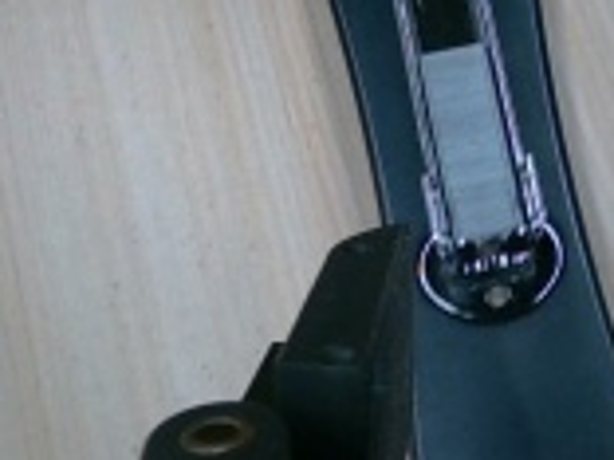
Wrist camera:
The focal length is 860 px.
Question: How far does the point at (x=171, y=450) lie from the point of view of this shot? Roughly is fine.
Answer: 73 millimeters

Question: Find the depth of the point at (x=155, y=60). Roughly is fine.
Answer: 206 millimeters

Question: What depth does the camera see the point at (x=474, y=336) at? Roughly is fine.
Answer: 160 millimeters

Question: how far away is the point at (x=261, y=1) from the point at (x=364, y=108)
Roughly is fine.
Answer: 44 millimeters

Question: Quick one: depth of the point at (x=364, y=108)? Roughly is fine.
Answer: 178 millimeters

